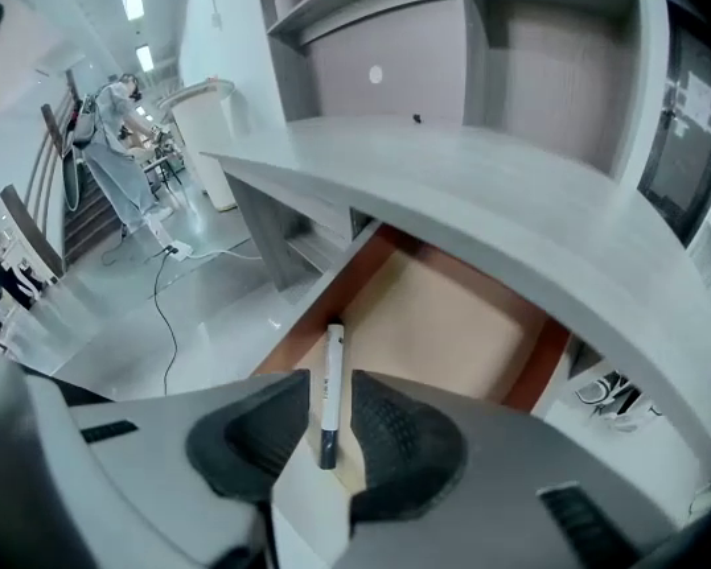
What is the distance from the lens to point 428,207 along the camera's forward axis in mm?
68

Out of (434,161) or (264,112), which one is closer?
(434,161)

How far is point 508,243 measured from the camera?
0.052m

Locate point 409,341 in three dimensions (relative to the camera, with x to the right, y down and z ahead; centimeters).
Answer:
(5.1, 5.4, 18.6)

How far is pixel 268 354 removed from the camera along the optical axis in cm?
16.2

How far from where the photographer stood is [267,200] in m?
0.669

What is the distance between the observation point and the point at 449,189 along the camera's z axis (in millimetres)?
78

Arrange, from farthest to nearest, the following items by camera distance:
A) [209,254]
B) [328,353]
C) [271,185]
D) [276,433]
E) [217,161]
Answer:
[217,161] → [209,254] → [271,185] → [328,353] → [276,433]

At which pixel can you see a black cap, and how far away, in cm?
(329, 450), 15.9 cm

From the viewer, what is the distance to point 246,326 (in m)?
0.859

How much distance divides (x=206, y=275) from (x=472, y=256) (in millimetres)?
1007

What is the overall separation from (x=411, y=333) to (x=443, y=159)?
0.148 m

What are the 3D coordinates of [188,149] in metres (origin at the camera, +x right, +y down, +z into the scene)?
(-0.950, -0.781, 0.767)

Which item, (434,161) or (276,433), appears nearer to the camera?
(276,433)

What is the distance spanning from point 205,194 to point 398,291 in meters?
2.036

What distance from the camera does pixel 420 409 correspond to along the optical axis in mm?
69

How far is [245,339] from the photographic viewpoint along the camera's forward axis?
2.686 feet

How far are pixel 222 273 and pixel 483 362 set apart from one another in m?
1.002
